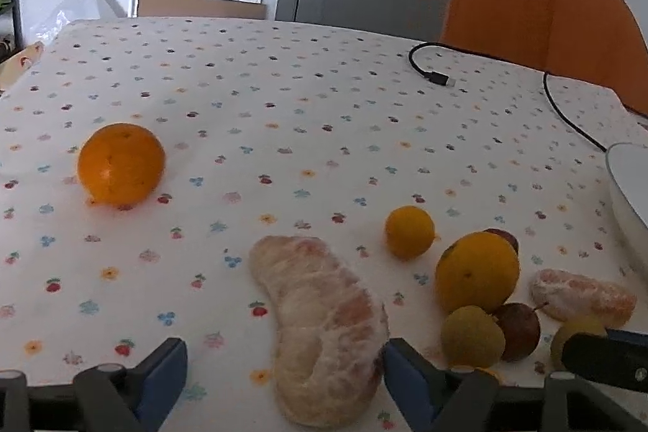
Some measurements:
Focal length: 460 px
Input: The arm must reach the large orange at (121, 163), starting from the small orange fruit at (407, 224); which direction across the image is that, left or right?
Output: left
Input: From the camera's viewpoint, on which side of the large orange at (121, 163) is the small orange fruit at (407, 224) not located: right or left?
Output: left
